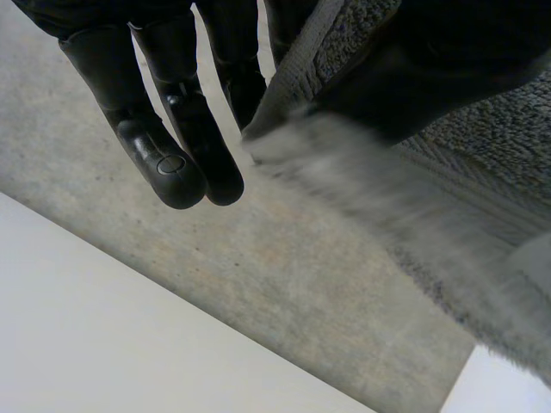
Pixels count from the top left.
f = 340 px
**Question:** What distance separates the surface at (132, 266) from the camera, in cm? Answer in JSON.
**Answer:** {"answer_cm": 74.4}

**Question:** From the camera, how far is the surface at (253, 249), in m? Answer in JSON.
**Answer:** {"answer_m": 0.692}

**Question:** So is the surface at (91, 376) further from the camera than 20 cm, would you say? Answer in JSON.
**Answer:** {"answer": true}

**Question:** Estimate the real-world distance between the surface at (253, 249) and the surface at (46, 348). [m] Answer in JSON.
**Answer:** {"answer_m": 0.390}

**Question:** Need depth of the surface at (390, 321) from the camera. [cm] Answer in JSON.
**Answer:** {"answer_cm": 63.8}

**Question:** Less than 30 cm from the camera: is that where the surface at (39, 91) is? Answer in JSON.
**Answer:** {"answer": false}

